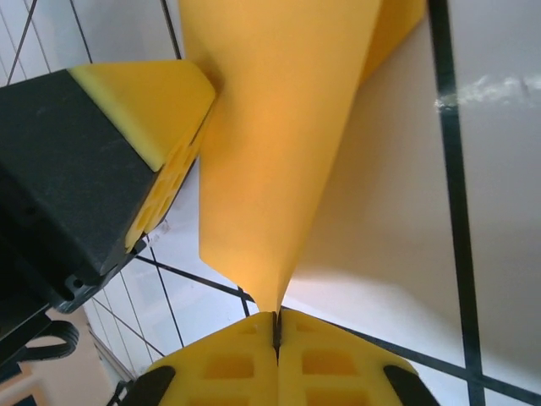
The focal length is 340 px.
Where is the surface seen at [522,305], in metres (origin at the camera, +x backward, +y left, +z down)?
(-0.073, -0.056, 0.022)

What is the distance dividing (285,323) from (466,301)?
45mm

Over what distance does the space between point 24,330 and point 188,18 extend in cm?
11.7

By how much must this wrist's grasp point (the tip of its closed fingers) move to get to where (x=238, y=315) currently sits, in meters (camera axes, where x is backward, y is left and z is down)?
(-0.077, 0.018, 0.021)

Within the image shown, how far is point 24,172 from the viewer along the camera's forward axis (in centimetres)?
9.0

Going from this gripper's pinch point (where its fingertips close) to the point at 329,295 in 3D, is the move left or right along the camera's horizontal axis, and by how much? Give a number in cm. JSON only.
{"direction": "right", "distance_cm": 1.9}

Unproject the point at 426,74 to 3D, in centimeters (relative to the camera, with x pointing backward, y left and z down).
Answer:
(-7.2, -3.4, -2.9)

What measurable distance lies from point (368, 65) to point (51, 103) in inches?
3.29

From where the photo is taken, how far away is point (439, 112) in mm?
72

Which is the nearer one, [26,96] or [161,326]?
[26,96]

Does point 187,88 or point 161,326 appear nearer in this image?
point 187,88

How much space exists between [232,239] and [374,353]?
85mm

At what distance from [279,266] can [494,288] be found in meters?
0.07

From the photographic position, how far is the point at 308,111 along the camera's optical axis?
0.308ft

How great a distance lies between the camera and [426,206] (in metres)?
0.08

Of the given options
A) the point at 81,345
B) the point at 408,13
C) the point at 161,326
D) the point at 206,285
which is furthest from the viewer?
the point at 81,345

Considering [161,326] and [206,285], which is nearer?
[206,285]

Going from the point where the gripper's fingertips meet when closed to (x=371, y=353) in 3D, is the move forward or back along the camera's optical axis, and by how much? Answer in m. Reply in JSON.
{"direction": "back", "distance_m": 0.027}

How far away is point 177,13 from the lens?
12.7 cm

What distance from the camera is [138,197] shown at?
9.5cm

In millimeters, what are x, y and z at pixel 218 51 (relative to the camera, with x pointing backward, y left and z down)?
(-114, 18, -53)

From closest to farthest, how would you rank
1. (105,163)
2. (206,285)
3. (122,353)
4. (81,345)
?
1. (105,163)
2. (206,285)
3. (122,353)
4. (81,345)

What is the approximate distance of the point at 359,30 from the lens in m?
0.08

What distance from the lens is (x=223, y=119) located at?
4.80 inches

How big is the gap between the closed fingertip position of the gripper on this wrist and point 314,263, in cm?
3.1

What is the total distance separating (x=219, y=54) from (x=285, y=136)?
3.9cm

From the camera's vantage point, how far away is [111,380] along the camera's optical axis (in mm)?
624
